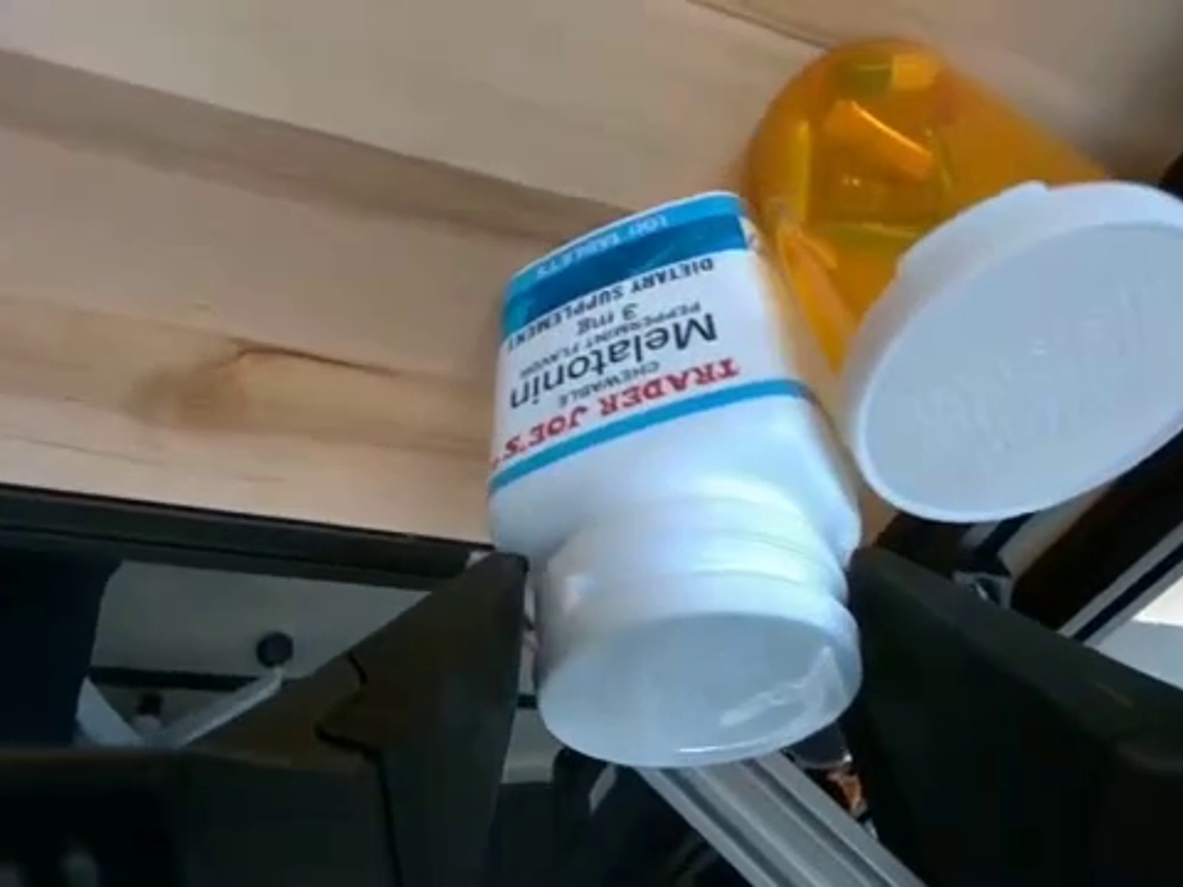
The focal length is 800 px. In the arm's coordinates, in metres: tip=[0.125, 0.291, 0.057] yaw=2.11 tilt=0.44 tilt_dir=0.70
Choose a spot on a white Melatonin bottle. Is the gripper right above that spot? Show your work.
White Melatonin bottle: pixel (644, 469)
Where the gripper would land: (701, 577)
Error right in the picture ≈ -0.008 m
Error up in the picture ≈ 0.018 m
Picture right, in the arm's axes = (cos(yaw), sin(yaw)) = (cos(2.11), sin(2.11)) = (-0.513, 0.858)
Picture up, in the arm's axes = (-sin(yaw), cos(yaw)) = (-0.858, -0.513)
Move = error right × picture right + error up × picture up = -0.008 × (-0.513, 0.858) + 0.018 × (-0.858, -0.513) = (-0.011, -0.016) m
Goal = tip + move = (0.125, 0.291) + (-0.011, -0.016) = (0.114, 0.275) m
Length of the move = √((-0.011)² + (-0.016)²) = 0.019 m
Lined up (within 0.02 m)? 0.019 < 0.02, so yes
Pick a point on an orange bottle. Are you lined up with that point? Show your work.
Orange bottle: pixel (900, 171)
Where the gripper would land: (701, 577)
Error right in the picture ≈ 0.039 m
Error up in the picture ≈ 0.029 m
Picture right, in the arm's axes = (cos(yaw), sin(yaw)) = (cos(2.11), sin(2.11)) = (-0.513, 0.858)
Picture up, in the arm's axes = (-sin(yaw), cos(yaw)) = (-0.858, -0.513)
Move = error right × picture right + error up × picture up = 0.039 × (-0.513, 0.858) + 0.029 × (-0.858, -0.513) = (-0.045, 0.019) m
Goal = tip + move = (0.125, 0.291) + (-0.045, 0.019) = (0.080, 0.310) m
Length of the move = √((-0.045)² + 0.019²) = 0.049 m
Lined up (within 0.02 m)? 0.049 ≥ 0.02, so no
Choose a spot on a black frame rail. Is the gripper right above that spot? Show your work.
Black frame rail: pixel (112, 533)
Where the gripper would land: (701, 577)
Error right in the picture ≈ -0.121 m
Error up in the picture ≈ -0.048 m (as if seen from straight overhead; perspective puts the point's pixel above the landing spot)
Picture right, in the arm's axes = (cos(yaw), sin(yaw)) = (cos(2.11), sin(2.11)) = (-0.513, 0.858)
Picture up, in the arm's axes = (-sin(yaw), cos(yaw)) = (-0.858, -0.513)
Move = error right × picture right + error up × picture up = -0.121 × (-0.513, 0.858) + (-0.048) × (-0.858, -0.513) = (0.103, -0.079) m
Goal = tip + move = (0.125, 0.291) + (0.103, -0.079) = (0.228, 0.212) m
Length of the move = √(0.103² + (-0.079)²) = 0.130 m
Lined up (within 0.02 m)? 0.130 ≥ 0.02, so no
